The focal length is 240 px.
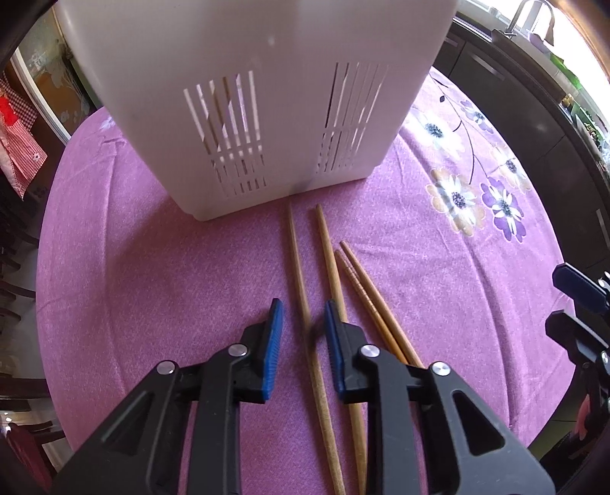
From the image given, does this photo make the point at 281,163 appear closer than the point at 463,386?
No

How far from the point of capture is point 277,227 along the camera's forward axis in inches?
5.76

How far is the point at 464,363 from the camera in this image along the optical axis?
12.1cm

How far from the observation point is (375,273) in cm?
13.9

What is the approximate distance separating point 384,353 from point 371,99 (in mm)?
105

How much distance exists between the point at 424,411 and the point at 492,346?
0.418ft

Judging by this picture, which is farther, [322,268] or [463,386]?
[322,268]

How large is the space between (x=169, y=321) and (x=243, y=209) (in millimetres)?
87

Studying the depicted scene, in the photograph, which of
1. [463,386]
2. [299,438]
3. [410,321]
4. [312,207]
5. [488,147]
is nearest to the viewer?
[463,386]

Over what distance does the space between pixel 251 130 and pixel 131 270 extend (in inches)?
4.92

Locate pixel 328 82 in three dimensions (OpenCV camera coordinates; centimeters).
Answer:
(1.0, -6.4, 7.2)

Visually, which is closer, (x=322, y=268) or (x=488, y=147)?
(x=322, y=268)

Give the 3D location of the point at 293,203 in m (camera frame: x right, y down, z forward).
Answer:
(-0.006, -0.031, 0.153)

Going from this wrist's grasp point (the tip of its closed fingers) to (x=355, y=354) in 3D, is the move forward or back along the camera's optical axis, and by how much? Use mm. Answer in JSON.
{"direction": "back", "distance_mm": 52}

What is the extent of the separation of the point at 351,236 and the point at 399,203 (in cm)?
4.8

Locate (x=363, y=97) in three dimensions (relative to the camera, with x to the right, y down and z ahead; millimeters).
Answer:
(26, -66, 84)

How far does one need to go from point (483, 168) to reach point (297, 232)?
0.212 m

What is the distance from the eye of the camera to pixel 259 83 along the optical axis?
0.065 meters

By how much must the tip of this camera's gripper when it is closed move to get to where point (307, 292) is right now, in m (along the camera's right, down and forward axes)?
(0.003, -0.010, 0.003)

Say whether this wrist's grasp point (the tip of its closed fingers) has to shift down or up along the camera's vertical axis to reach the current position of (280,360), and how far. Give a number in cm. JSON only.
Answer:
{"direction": "down", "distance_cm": 2.7}

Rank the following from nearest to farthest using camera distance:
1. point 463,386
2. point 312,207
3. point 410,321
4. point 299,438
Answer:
point 463,386, point 299,438, point 410,321, point 312,207

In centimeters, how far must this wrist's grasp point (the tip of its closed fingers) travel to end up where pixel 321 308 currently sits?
1.1

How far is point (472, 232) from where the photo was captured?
0.154 metres

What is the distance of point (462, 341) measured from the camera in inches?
4.97

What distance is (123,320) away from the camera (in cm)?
12.0

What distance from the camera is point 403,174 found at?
0.548 feet

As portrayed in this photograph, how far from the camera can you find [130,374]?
108 mm
